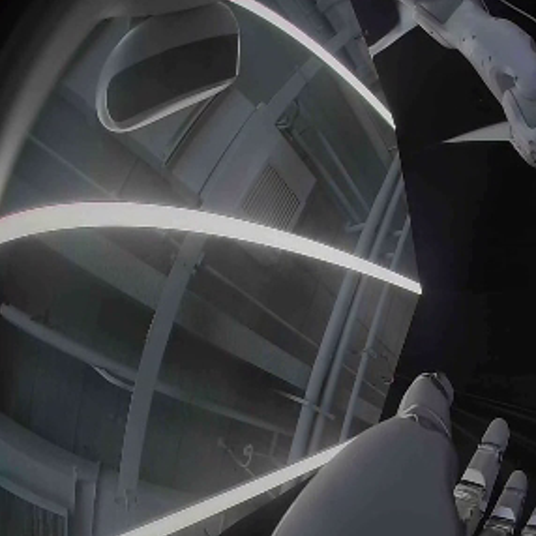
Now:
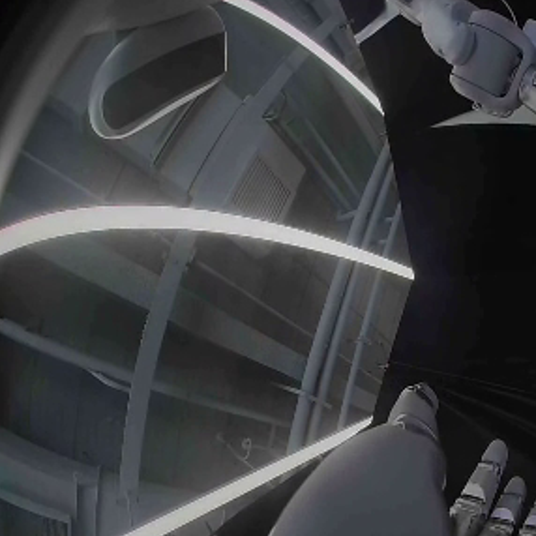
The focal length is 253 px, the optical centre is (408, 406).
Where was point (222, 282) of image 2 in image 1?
[229, 286]
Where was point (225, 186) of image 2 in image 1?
[236, 191]
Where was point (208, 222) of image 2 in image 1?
[218, 225]
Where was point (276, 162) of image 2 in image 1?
[287, 170]
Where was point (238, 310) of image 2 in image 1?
[245, 316]
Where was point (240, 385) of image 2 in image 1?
[244, 391]
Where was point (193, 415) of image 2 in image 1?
[196, 418]
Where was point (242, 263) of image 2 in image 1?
[250, 269]
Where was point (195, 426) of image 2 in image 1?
[197, 429]
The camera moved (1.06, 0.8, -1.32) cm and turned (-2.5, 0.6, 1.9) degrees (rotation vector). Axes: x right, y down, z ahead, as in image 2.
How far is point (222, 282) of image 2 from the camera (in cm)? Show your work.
Same point in image 1: (229, 286)
Lens distortion: too large to triangulate
Estimated depth ~ 179.9 cm
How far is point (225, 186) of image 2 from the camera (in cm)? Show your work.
Same point in image 1: (236, 191)
Lens distortion: too large to triangulate
Estimated depth ~ 165.6 cm
